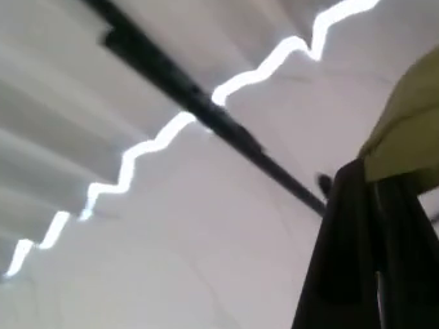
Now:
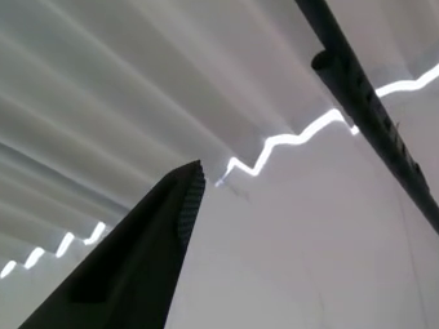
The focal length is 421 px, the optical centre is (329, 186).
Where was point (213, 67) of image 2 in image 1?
[44, 91]
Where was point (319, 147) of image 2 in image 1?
[181, 150]
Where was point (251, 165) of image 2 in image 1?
[114, 184]
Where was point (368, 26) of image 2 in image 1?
[198, 24]
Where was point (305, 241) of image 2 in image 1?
[187, 244]
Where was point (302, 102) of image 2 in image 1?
[150, 108]
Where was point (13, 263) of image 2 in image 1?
out of view
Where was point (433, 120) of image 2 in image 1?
[282, 102]
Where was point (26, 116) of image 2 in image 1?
out of view
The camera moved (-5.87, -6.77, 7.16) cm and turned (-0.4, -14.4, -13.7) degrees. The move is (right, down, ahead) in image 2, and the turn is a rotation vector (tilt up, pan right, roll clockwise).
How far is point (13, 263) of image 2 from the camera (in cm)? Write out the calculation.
Same point in image 1: out of view, so can't triangulate
Depth by eye: about 184.7 cm
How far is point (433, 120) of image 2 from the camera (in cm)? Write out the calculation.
Same point in image 1: (282, 102)
Lens distortion: small
Without the rotation = (282, 102) rotated by (0.4, 14.4, 13.7) degrees = (409, 102)
Parallax in x = 409 - 433 = -24 px
Pixels from centre = 409 - 329 = 80 px
Depth = (focal length * move right - pixels from centre * move ahead) / parallax = (421 * (-5.87) - 80 * 7.16) / (-24) = (-2471.27 - 572.8) / (-24) = -3044.07 / (-24) = 126.8 cm
